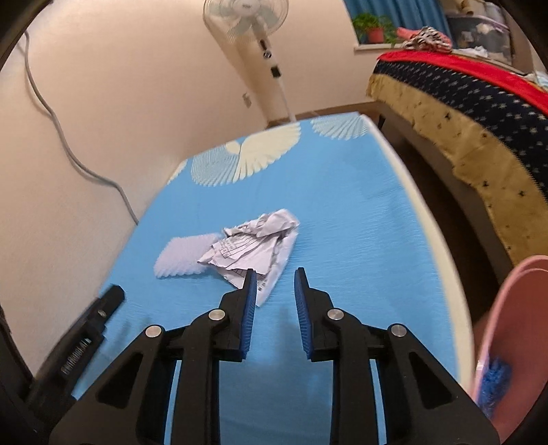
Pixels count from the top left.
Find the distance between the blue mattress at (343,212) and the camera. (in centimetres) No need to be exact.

21 centimetres.

